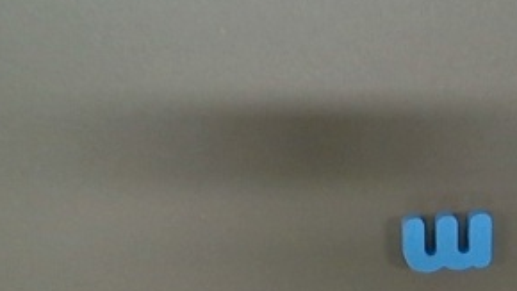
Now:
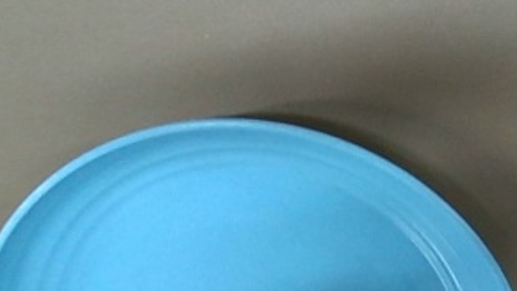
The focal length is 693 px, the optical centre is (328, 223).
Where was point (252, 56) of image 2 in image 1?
out of view
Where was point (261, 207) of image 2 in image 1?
out of view
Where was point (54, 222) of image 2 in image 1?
out of view
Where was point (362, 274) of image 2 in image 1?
out of view
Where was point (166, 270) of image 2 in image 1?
out of view
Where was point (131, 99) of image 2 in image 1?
out of view
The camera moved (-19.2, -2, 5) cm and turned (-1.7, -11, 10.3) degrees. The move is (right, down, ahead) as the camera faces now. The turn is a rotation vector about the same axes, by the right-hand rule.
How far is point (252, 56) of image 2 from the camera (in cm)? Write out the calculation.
Match in image 1: out of view, so can't triangulate
Depth by eye ≈ 22.7 cm
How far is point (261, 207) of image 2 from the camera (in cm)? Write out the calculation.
Match in image 1: out of view, so can't triangulate
Depth by eye ≈ 23.9 cm
